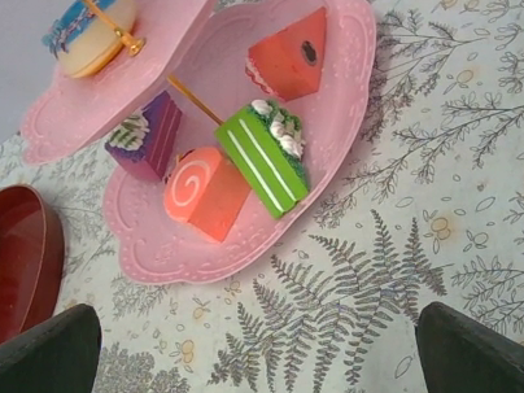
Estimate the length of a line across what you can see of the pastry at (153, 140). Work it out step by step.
Actual span ≈ 6.8 cm
Endpoints: (123, 167), (181, 117)
Apparent span = sqrt((181 - 123)^2 + (167 - 117)^2) = 77 px
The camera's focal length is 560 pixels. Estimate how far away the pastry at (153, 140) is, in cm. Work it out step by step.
Distance = focal length * actual span / apparent span = 560 * 6.8 / 77 = 49.5 cm
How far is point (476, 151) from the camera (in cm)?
29.4
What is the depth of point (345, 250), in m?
0.323
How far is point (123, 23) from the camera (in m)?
0.372
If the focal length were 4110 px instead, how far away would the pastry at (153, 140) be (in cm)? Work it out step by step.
Distance = focal length * actual span / apparent span = 4110 * 6.8 / 77 = 363.0 cm
